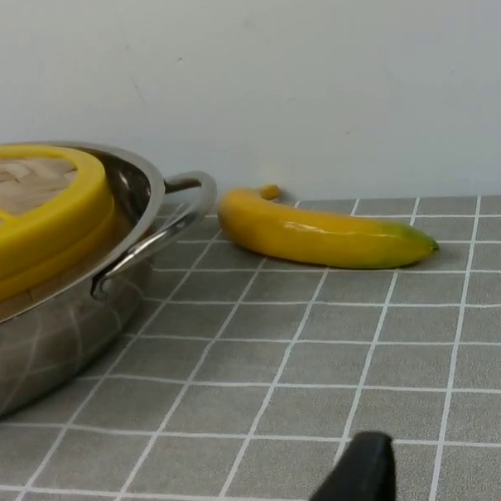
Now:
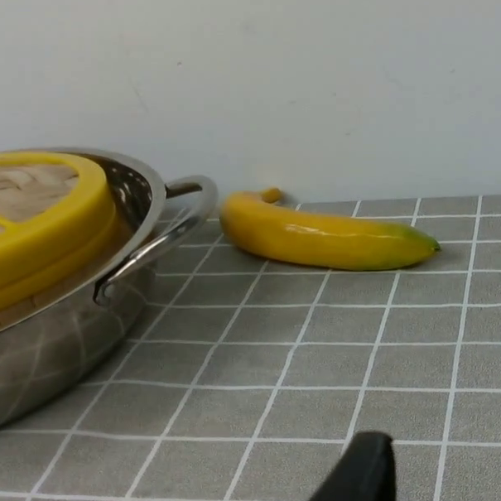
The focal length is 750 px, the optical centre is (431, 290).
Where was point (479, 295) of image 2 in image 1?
[476, 295]
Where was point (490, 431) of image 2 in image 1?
[487, 432]
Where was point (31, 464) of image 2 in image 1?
[26, 457]
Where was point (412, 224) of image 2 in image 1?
[411, 223]
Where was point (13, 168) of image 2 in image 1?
[11, 161]
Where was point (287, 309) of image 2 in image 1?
[285, 306]
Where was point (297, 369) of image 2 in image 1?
[294, 367]
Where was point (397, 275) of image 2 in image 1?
[395, 274]
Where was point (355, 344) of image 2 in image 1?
[353, 342]
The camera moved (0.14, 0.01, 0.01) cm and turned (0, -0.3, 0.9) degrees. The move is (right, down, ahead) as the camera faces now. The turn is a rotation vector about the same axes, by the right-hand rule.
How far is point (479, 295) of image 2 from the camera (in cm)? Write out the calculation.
Match in image 1: (476, 295)
Lens distortion: small
With the camera's turn undone = (476, 295) rotated by (0, 0.3, -0.9) degrees = (480, 294)
Disparity in x = 480 - 479 = 1 px, too small to triangulate
Depth by eye ≈ 45.6 cm
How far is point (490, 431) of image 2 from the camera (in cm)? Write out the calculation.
Match in image 1: (487, 432)
Lens distortion: small
With the camera's turn undone = (487, 432) rotated by (0, 0.3, -0.9) degrees = (493, 431)
Disparity in x = 493 - 490 = 3 px, too small to triangulate
Depth by eye ≈ 35.2 cm
